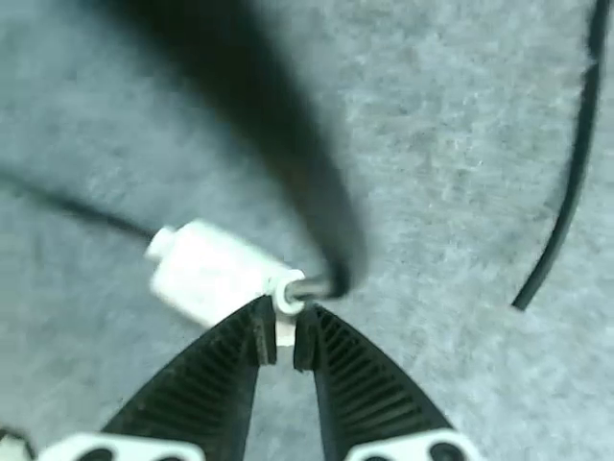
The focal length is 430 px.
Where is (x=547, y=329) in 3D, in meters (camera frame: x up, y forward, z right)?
(-0.040, 0.178, 0.094)

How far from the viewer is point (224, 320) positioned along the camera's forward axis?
0.376ft

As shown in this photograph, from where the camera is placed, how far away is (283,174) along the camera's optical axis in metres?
0.164

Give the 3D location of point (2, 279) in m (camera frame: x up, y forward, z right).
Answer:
(-0.020, 0.181, -0.132)

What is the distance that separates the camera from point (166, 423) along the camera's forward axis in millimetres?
80

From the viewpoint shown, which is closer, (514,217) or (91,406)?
(514,217)

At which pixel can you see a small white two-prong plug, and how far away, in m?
[285,327], 0.133 m

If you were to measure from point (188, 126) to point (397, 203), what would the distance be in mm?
84

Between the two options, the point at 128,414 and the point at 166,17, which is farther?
the point at 166,17

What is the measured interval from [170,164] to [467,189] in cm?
11.3

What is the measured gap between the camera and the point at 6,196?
17.1 cm

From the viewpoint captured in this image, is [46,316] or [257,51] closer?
[257,51]

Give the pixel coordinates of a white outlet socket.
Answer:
(206, 272)

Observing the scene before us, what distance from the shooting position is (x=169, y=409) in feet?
0.273

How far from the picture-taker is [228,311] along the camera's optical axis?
0.154 metres

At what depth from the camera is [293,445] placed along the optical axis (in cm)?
20.1

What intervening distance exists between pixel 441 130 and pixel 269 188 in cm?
6.7

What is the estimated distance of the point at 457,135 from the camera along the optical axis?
0.157 meters

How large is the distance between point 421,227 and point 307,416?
101 mm
